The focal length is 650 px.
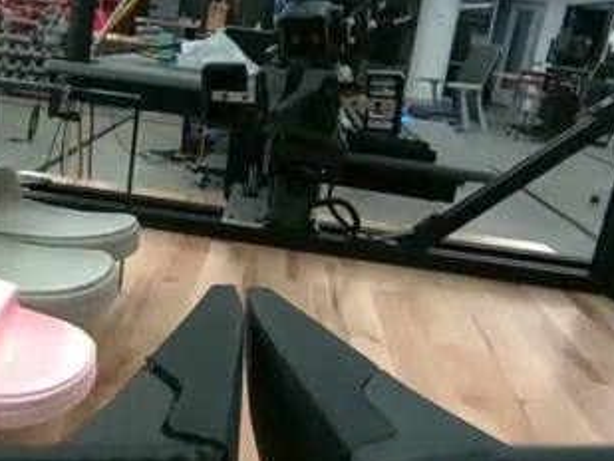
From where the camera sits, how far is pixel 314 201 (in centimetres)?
82.5

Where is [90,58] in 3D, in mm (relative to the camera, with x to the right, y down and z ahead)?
(-448, -357, 1267)

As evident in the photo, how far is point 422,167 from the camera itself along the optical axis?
1147 millimetres

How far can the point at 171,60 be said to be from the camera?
1467 mm

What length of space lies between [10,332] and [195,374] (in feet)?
1.014

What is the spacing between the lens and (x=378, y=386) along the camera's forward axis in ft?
0.240

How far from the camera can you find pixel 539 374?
2.009 ft

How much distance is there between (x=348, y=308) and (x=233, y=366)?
60.1 cm

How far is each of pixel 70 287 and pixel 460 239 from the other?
22.47 inches

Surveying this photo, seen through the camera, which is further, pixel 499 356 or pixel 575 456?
pixel 499 356

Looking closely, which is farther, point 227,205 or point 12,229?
point 227,205

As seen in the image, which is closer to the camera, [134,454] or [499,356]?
[134,454]

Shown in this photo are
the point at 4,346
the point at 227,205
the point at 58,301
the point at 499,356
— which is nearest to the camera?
the point at 4,346

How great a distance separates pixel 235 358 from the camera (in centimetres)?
7.7

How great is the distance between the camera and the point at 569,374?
0.623 meters

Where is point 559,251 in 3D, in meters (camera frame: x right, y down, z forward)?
(0.330, 0.026, 0.942)

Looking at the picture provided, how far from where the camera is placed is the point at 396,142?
116.2cm

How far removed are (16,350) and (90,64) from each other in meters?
1.033

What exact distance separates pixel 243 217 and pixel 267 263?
11.9cm

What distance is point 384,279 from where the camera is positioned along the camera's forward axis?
0.755m

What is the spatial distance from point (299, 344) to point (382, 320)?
0.586 metres

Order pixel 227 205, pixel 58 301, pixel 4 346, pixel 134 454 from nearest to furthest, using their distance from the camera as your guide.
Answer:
pixel 134 454
pixel 4 346
pixel 58 301
pixel 227 205

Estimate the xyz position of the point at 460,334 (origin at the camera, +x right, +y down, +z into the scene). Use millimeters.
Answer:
(142, 99, 661)
